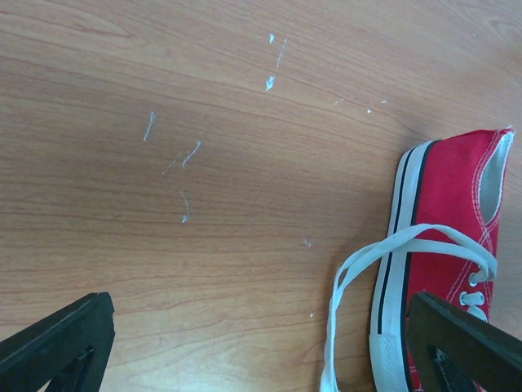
Report fingertip-to-shoe range. Reply in plain English. Around 18.1cm, I'd say.
